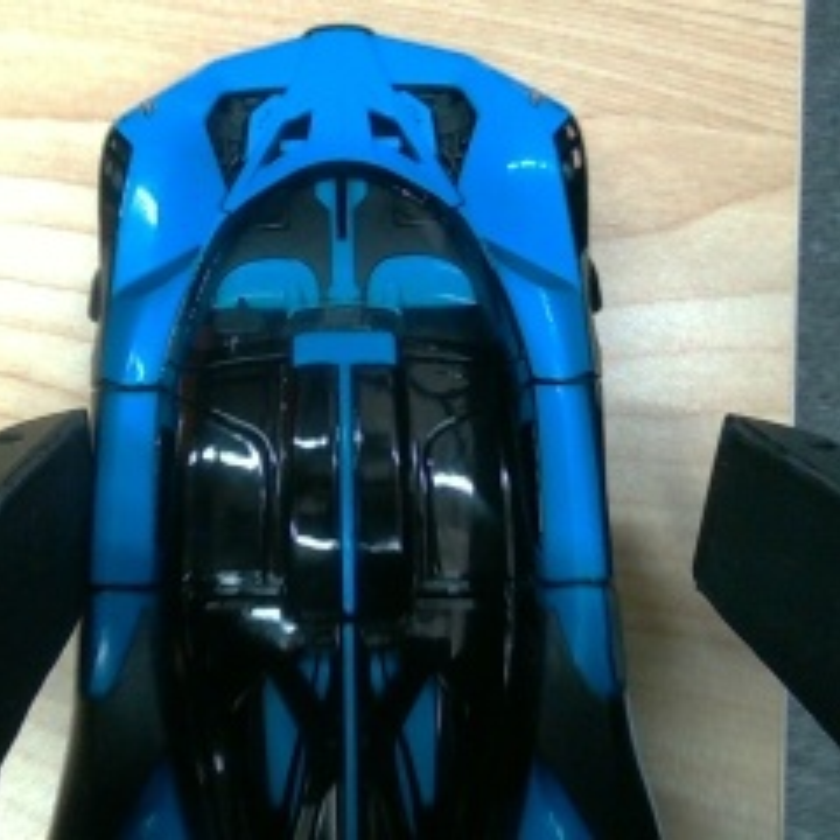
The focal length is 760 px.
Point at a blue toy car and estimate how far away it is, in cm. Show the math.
Pixel: (351, 642)
Edges: (99, 430), (600, 430)
Size in the image = 600 - 99 = 501 px
True size ≈ 5.6 cm
Depth = focal length * true size / size in the image = 760 * 5.6 / 501 = 8.5 cm
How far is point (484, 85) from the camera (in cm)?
9.3
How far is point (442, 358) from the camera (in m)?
0.085
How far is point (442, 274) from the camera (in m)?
0.088
